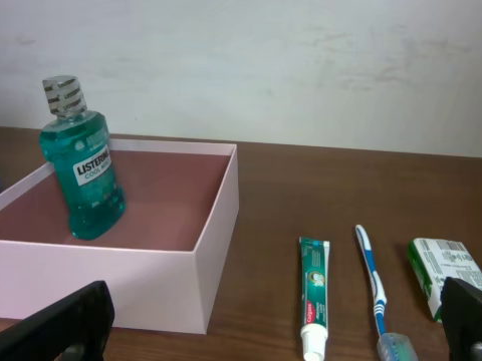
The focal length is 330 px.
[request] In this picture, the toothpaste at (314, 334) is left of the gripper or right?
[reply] Easy: right.
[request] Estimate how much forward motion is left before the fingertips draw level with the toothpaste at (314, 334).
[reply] Roughly 110 millimetres ahead of the tips.
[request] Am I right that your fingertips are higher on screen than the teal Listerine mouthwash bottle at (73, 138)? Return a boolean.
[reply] False.
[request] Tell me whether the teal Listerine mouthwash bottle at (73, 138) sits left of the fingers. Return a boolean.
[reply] true
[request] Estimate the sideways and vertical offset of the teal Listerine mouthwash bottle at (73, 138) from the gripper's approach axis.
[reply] You'd move 193 millimetres left and 25 millimetres down.
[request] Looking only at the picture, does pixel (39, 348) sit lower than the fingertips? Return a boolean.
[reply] True.
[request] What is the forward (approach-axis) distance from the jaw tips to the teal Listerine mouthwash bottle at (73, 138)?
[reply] 234 millimetres more.
